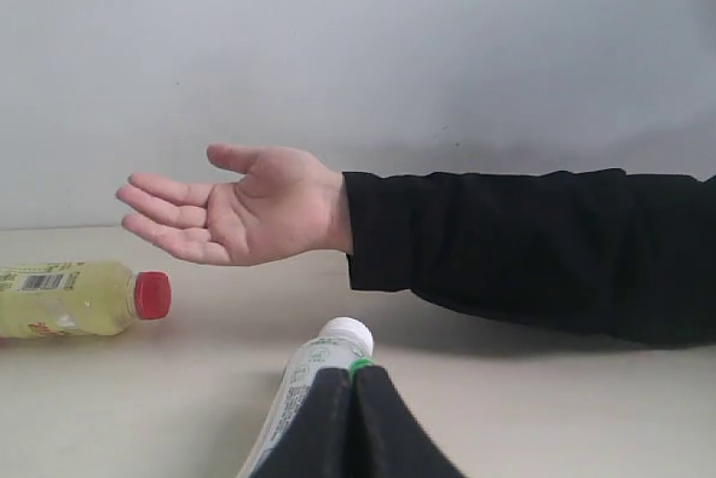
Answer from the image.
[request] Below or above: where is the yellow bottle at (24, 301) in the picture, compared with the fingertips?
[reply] The yellow bottle at (24, 301) appears above the fingertips in the picture.
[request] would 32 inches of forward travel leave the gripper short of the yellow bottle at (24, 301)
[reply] Nope
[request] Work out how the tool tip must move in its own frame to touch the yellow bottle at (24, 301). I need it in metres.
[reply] You'd move 0.252 metres to the left, 0.136 metres down and 0.335 metres forward.
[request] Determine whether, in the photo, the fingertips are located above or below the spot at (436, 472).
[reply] In the photo, the fingertips are above the spot at (436, 472).
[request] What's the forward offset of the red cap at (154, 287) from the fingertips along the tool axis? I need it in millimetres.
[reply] 354 millimetres ahead.
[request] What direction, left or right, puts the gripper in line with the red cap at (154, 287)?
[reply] Looks like left.
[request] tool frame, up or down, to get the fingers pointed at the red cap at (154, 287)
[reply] In the end effector's frame, the vertical direction toward the red cap at (154, 287) is down.
